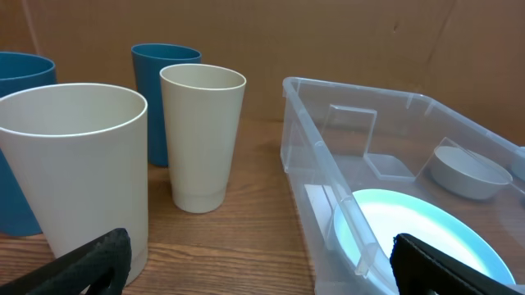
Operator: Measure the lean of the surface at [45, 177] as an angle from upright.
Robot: 6 degrees
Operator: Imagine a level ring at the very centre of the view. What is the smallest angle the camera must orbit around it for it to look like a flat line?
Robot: 29 degrees
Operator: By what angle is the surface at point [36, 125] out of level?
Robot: 79 degrees
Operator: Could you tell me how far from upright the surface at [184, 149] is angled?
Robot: 5 degrees
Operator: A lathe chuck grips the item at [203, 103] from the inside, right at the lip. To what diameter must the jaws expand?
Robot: 0.085 m
